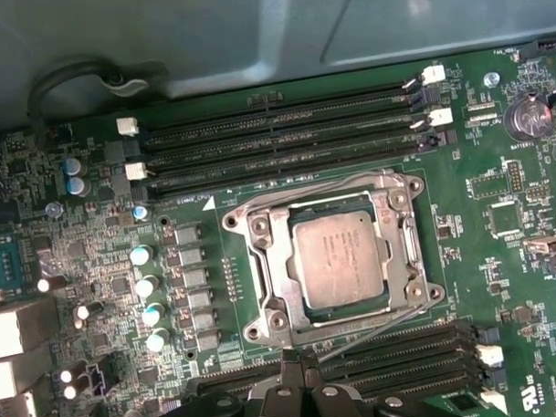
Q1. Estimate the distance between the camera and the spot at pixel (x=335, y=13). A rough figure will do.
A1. About 13cm.

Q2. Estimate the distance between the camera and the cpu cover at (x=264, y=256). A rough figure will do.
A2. About 17cm.

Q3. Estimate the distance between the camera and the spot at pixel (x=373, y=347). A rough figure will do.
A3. About 18cm.

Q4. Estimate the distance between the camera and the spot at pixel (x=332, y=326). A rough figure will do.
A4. About 18cm.

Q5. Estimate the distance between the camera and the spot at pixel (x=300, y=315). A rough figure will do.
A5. About 17cm.

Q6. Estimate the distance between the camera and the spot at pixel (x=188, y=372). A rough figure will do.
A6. About 17cm.

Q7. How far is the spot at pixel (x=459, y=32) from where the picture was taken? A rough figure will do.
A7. About 17cm.

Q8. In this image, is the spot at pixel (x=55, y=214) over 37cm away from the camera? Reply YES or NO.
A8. NO.

